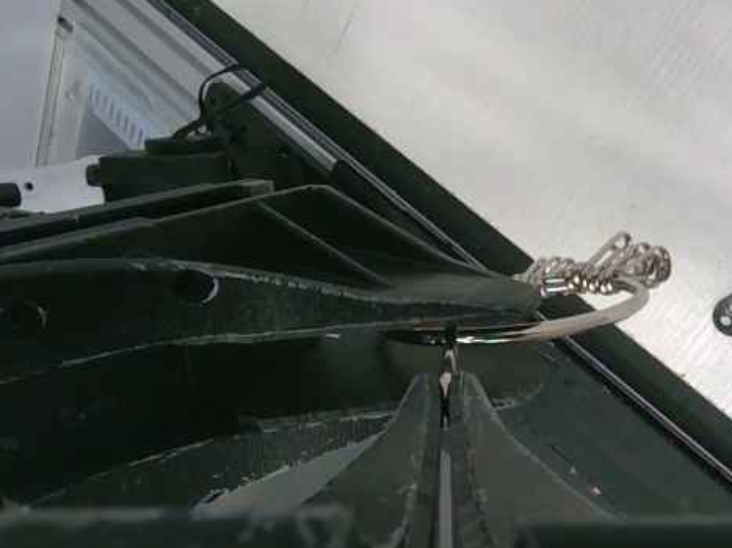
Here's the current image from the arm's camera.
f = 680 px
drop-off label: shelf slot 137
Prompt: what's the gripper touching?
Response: a shiny metal loop with coiled wire on it

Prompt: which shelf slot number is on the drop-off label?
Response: the label says shelf slot 137.

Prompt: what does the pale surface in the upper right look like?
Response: it's a flat, light grey or whitish surface with faint streaks and a few marks.

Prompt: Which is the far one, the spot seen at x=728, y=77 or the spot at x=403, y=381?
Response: The spot seen at x=728, y=77.

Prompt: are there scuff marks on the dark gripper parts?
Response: yes, along the edges

